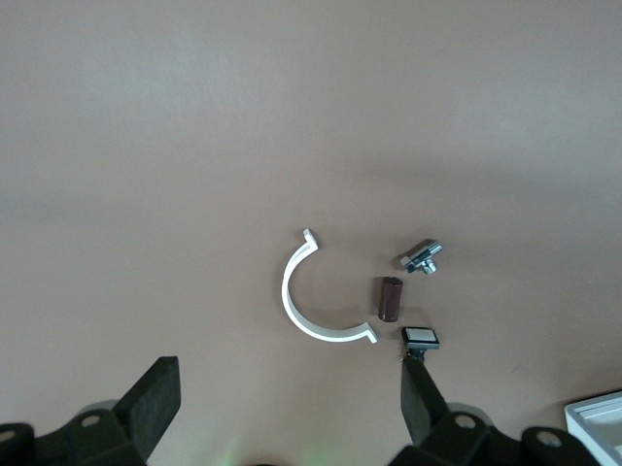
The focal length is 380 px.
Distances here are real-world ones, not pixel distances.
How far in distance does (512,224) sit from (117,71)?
0.57 m

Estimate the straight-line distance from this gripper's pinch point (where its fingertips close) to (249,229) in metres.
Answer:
0.38

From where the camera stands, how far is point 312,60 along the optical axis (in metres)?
0.47

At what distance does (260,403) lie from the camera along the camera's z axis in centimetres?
62.0

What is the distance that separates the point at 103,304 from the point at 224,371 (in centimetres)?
21.1

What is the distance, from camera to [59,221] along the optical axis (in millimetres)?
527

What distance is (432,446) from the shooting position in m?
0.10

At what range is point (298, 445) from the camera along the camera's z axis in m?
0.65

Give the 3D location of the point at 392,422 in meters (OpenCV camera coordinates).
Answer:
(0.132, 0.315, 0.634)

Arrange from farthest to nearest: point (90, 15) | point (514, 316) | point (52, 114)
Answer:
point (514, 316)
point (52, 114)
point (90, 15)

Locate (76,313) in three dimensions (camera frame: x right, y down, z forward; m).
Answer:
(-0.362, 0.116, 0.569)

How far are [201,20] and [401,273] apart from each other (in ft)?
1.40

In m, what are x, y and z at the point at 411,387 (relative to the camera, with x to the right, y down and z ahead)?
(0.035, 0.055, 0.136)

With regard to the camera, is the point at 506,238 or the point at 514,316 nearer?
the point at 506,238

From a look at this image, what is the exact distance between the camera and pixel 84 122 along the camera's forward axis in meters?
0.49

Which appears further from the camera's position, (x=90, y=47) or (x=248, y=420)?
(x=248, y=420)

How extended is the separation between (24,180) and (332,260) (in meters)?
0.44

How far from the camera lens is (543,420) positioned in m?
0.64

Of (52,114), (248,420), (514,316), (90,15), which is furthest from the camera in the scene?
(248,420)

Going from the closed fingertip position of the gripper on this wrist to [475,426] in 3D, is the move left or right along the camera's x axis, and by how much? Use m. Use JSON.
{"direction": "right", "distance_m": 0.054}

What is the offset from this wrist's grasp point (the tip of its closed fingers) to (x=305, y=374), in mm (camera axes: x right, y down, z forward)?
(-3, 158, 440)

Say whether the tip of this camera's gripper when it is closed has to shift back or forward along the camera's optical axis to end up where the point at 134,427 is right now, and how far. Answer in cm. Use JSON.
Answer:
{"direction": "back", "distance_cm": 4.8}

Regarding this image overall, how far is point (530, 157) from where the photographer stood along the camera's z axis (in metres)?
0.51

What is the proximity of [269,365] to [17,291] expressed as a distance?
0.39 metres

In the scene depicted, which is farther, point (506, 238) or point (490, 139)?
point (506, 238)

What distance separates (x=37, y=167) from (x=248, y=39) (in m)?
0.33

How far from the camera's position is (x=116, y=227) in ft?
1.74
